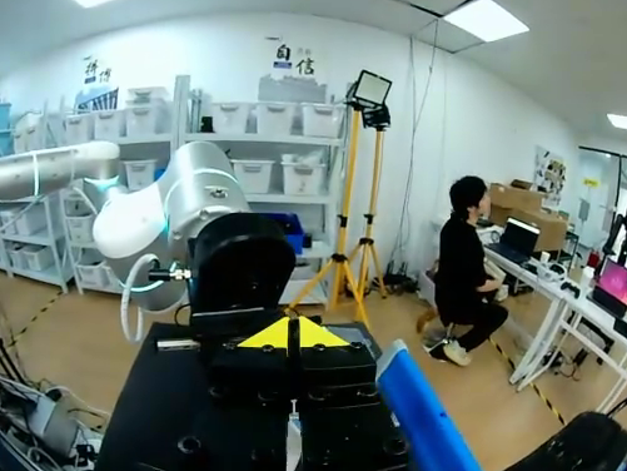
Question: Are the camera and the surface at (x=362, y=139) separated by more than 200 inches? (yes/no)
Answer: no

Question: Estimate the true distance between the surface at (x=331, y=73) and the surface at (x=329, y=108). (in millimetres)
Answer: Around 713 millimetres.

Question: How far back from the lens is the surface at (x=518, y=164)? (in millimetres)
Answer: Roughly 2771 millimetres from the viewpoint.

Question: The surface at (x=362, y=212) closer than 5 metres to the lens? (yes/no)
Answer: yes

